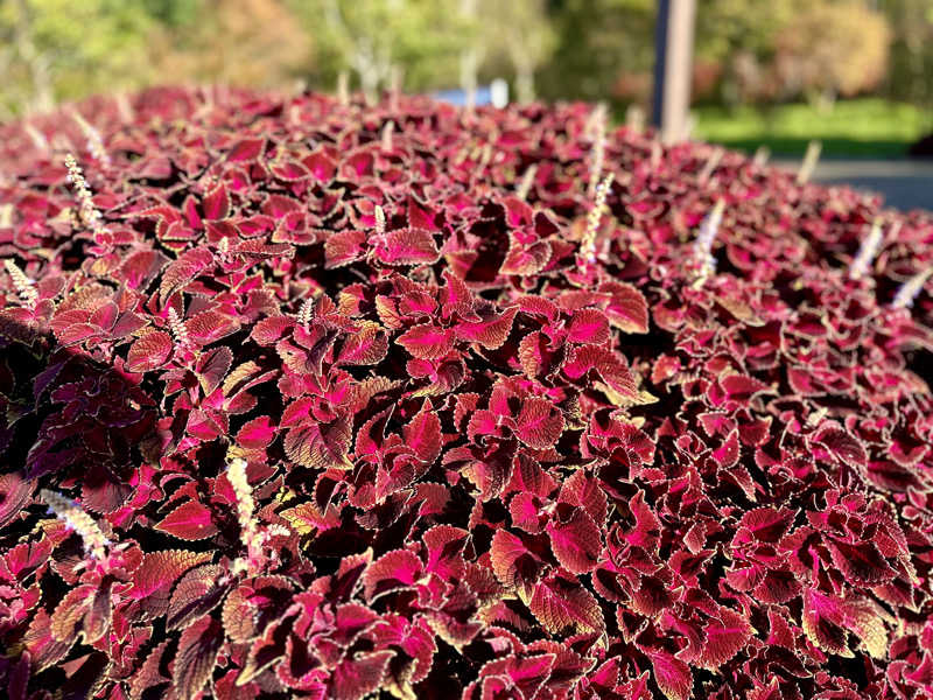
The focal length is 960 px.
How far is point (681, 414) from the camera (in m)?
0.952
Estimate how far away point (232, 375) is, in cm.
82.1
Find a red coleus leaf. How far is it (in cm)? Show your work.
Location: (566, 606)
Endpoints: (531, 593), (604, 622)
Size in the image = √((604 − 531)² + (622 − 593)²) = 79 px
Actual size ≈ 6.2 cm
Distance = focal length × actual size / size in the image = 960 × 6.2 / 79 = 75.3 cm
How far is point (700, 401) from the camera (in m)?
0.952
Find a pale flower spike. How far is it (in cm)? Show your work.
Location: (248, 519)
Endpoints: (237, 457), (258, 567)
Size in the image = √((258 − 237)² + (567 − 457)²) = 112 px
Actual size ≈ 8.3 cm
Distance = focal length × actual size / size in the image = 960 × 8.3 / 112 = 71.1 cm
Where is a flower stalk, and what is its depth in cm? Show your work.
Location: (596, 218)
Endpoints: (586, 260), (610, 173)
Size in the image = √((610 − 586)² + (260 − 173)²) = 90 px
Actual size ≈ 8.5 cm
Distance = focal length × actual size / size in the image = 960 × 8.5 / 90 = 90.7 cm
